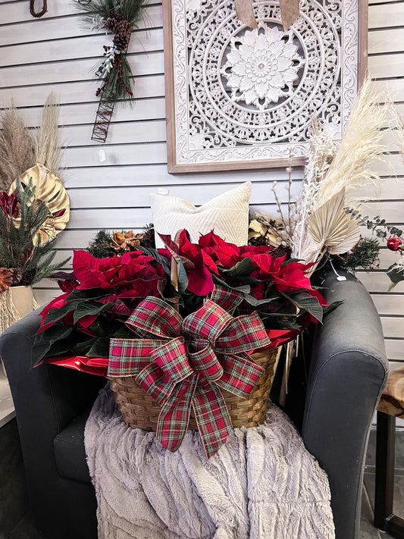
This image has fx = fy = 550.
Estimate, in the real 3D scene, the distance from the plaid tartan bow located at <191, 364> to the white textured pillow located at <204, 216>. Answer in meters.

0.69 m

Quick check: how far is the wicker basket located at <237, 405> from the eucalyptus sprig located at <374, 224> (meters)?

0.72 m

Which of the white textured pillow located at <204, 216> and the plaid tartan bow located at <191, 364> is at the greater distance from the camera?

the white textured pillow

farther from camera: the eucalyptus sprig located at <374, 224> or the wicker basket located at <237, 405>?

the eucalyptus sprig

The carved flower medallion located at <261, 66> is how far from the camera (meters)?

2.01 m

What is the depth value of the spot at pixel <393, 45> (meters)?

1.92 m

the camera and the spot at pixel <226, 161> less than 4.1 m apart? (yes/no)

yes

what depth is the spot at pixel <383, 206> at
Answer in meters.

2.03 m

